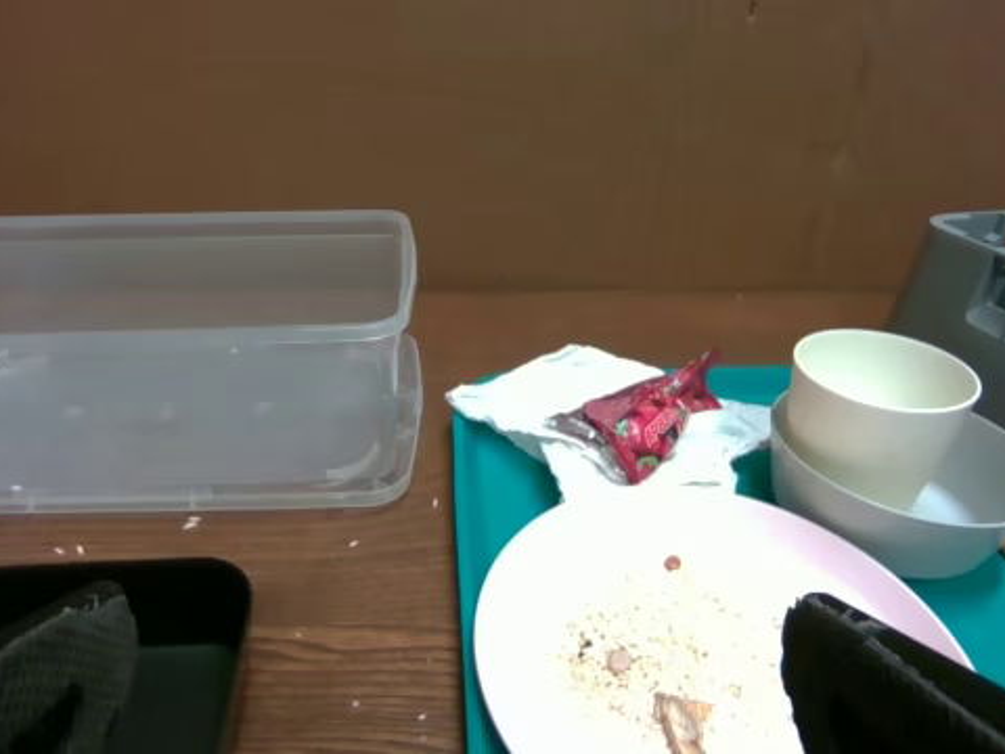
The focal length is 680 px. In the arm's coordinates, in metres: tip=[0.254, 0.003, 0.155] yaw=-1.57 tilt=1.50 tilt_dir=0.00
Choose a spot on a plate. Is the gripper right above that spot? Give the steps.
Plate: pixel (775, 558)
Spot straight below the gripper: below the picture
Offset right in the picture ≈ 0.146 m
Offset up in the picture ≈ 0.161 m
Picture right, in the arm's axes = (cos(yaw), sin(yaw)) = (cos(-1.57), sin(-1.57)) = (0.001, -1.000)
Picture up, in the arm's axes = (-sin(yaw), cos(yaw)) = (1.000, 0.001)
Move = offset right × picture right + offset up × picture up = 0.146 × (0.001, -1.000) + 0.161 × (1.000, 0.001) = (0.161, -0.146) m
Target = tip + move = (0.254, 0.003) + (0.161, -0.146) = (0.415, -0.143) m
Length of the move = √(0.161² + (-0.146)²) = 0.217 m
Lined up (within 0.02 m)? 0.217 ≥ 0.02, so no
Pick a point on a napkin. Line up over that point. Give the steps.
Napkin: pixel (578, 373)
Spot straight below the gripper: below the picture
Offset right in the picture ≈ 0.074 m
Offset up in the picture ≈ 0.302 m
Picture right, in the arm's axes = (cos(yaw), sin(yaw)) = (cos(-1.57), sin(-1.57)) = (0.001, -1.000)
Picture up, in the arm's axes = (-sin(yaw), cos(yaw)) = (1.000, 0.001)
Move = offset right × picture right + offset up × picture up = 0.074 × (0.001, -1.000) + 0.302 × (1.000, 0.001) = (0.302, -0.074) m
Target = tip + move = (0.254, 0.003) + (0.302, -0.074) = (0.556, -0.071) m
Length of the move = √(0.302² + (-0.074)²) = 0.311 m
Lined up to begin with (within 0.02 m)? 0.311 ≥ 0.02, so no
